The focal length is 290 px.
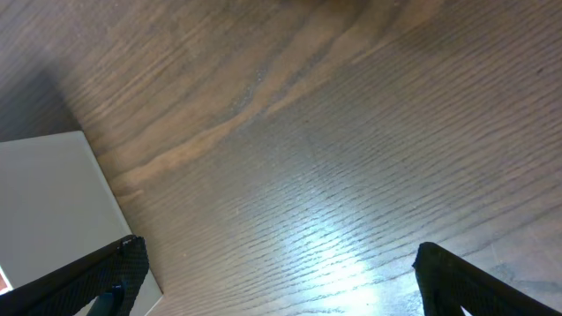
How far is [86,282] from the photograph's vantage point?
0.225 ft

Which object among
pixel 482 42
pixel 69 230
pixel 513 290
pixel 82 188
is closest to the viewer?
pixel 513 290

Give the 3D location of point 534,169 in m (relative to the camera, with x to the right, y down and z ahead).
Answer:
(0.170, 0.008, 0.191)

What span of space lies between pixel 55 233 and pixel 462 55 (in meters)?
0.32

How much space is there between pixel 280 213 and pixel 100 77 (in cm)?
20.1

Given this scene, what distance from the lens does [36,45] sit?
0.857 ft

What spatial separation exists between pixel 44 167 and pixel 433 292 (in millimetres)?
279

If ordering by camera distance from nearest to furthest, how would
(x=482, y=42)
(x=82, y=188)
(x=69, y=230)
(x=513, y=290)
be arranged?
(x=513, y=290)
(x=482, y=42)
(x=69, y=230)
(x=82, y=188)

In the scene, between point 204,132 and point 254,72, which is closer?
point 254,72

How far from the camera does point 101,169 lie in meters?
0.28

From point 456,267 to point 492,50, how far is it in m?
0.17

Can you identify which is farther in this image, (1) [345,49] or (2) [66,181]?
(2) [66,181]

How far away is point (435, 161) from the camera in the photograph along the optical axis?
0.20 meters

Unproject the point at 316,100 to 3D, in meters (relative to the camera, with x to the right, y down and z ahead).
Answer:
(0.026, -0.043, 0.214)

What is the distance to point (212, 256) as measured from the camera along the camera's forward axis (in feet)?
0.88

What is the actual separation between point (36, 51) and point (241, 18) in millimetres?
205

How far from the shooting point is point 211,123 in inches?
9.37

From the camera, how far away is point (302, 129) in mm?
222

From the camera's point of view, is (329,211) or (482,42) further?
(329,211)

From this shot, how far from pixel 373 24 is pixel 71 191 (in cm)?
27.6

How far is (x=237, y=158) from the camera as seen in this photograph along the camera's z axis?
24.0 centimetres

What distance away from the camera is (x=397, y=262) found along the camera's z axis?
22.8 centimetres

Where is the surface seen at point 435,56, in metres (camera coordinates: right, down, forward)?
(0.103, -0.067, 0.190)
